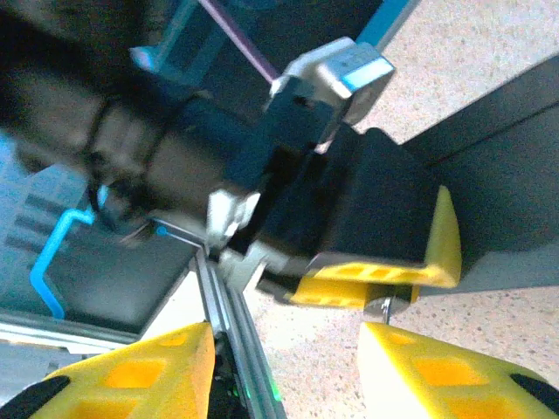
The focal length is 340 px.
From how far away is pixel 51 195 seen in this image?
1.764ft

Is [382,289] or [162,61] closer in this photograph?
[382,289]

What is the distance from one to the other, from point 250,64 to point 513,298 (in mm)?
468

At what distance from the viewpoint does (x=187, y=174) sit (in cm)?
12.4

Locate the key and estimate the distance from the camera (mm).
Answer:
(385, 306), 146 mm

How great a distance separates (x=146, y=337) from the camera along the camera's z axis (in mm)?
708

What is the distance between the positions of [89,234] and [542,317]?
0.628 metres

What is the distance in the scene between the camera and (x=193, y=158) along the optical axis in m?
0.124

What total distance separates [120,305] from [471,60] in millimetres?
716

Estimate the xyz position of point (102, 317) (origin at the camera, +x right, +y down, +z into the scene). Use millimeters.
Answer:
(-365, 214, 694)

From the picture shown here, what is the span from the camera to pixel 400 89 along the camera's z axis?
16.66 inches

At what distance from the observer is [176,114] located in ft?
0.422

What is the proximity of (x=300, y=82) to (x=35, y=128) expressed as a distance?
0.099 meters

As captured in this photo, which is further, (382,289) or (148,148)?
(382,289)

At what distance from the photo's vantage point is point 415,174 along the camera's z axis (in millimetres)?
128

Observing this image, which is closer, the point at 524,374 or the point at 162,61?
the point at 524,374

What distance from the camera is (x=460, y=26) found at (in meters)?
0.388

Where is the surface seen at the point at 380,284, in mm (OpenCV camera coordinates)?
(43, 31, 148)
